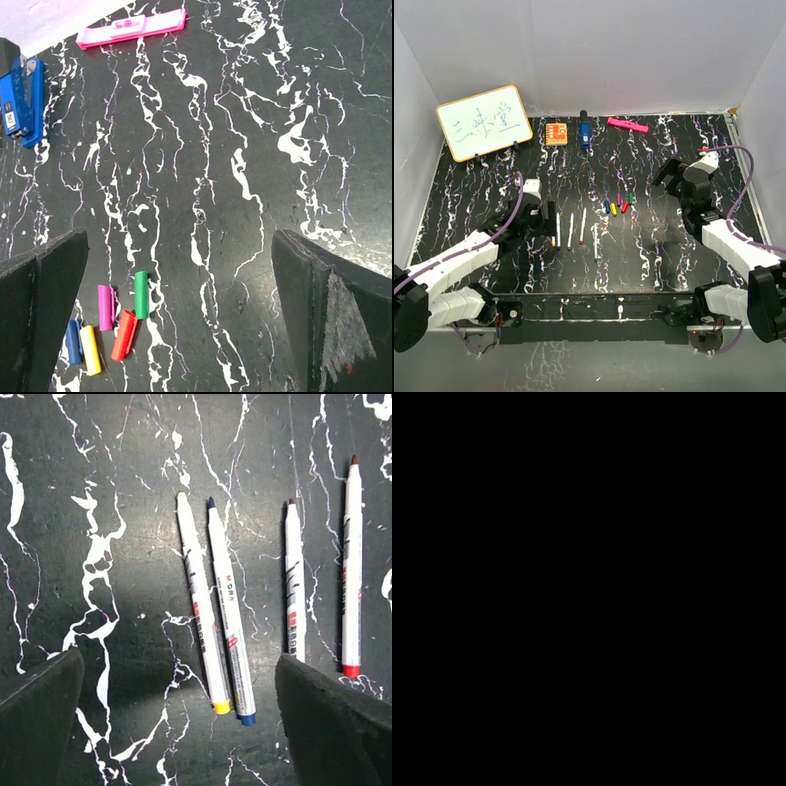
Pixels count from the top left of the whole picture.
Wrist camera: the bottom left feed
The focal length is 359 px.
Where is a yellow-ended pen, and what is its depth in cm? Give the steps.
Location: (199, 603)
Endpoints: (181, 492), (222, 714)
Size in the image = sqrt((222 - 181)**2 + (714 - 492)**2) = 226 px
Actual size ~ 12.9 cm
Depth = focal length * actual size / size in the image = 359 * 12.9 / 226 = 20.5 cm
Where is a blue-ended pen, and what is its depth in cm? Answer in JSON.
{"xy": [228, 620], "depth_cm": 20.5}
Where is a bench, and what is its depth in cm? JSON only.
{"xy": [5, 531], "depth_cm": 19.0}
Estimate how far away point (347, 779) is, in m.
0.084
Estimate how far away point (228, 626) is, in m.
0.205
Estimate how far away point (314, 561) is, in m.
0.219
